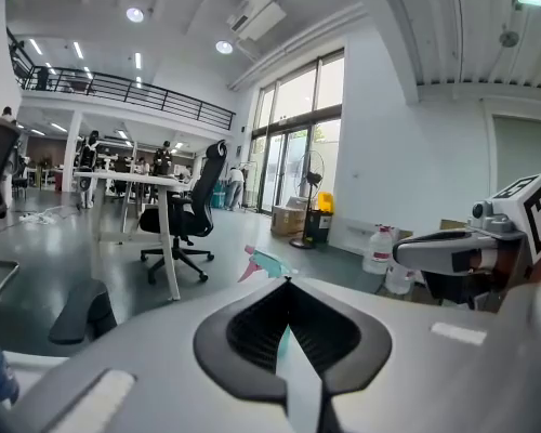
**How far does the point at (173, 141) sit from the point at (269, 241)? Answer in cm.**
605 cm.

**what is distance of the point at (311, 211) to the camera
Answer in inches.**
107 in.

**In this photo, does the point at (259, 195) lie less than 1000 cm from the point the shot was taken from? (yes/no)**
Yes.

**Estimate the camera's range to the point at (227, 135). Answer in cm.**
567 cm.

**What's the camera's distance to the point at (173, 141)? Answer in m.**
5.73 m.

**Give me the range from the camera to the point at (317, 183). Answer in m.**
2.31 m.

